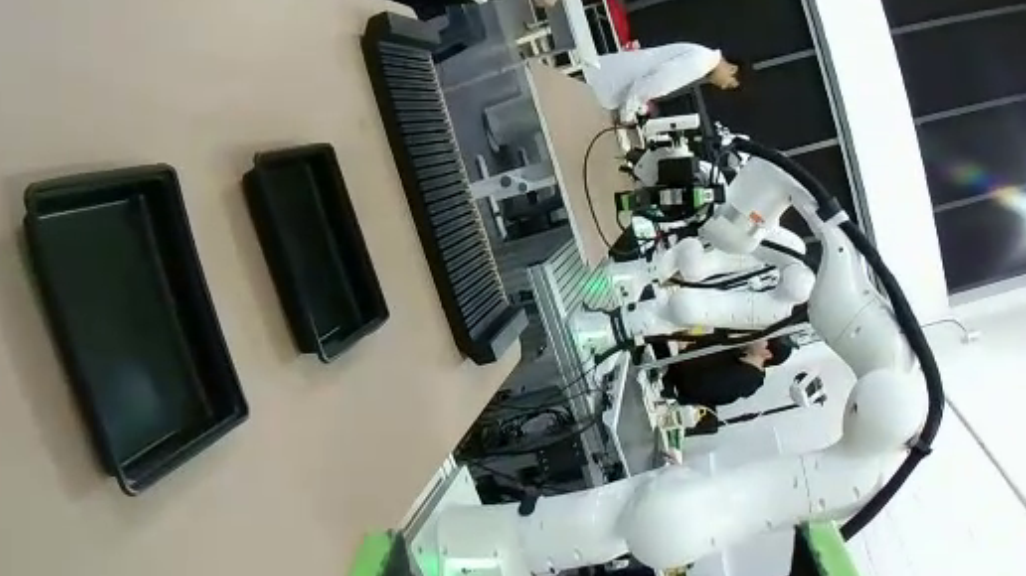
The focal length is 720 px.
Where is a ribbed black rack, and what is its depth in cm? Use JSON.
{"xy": [486, 324], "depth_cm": 101.4}
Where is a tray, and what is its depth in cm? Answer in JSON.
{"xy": [118, 275], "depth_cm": 41.3}
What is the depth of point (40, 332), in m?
0.35
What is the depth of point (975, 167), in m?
4.74
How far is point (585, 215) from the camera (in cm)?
196.0
